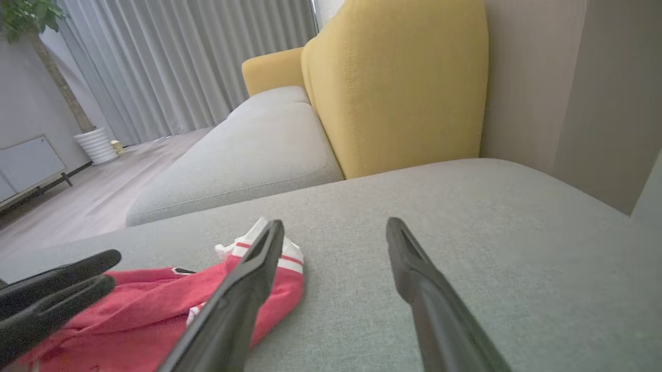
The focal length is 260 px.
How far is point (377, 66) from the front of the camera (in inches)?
18.25

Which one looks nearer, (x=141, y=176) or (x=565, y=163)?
(x=565, y=163)

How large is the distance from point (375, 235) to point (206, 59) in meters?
3.821

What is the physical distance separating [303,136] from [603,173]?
71.3cm

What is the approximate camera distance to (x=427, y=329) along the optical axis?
69 mm

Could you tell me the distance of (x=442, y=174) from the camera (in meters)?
0.413

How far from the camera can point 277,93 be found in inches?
82.06

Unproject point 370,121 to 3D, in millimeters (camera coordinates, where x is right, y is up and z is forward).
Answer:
(78, 174, 514)

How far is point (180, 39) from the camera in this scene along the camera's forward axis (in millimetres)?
3041

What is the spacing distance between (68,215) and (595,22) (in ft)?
8.360

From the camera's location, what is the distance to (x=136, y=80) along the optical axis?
3.188m

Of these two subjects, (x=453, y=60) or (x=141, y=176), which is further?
(x=141, y=176)

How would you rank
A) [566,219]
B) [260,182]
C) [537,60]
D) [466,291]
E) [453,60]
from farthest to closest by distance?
[260,182], [453,60], [537,60], [566,219], [466,291]

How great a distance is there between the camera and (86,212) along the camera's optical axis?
1.621m

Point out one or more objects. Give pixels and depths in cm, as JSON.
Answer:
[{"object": "yellow backrest", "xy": [404, 88], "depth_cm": 48.2}, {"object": "garment", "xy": [154, 310], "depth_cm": 21.0}]

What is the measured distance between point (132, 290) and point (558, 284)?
381mm

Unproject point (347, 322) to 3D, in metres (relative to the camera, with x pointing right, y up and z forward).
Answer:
(0.013, -0.095, 0.208)

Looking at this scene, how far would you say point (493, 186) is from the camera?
0.349 metres
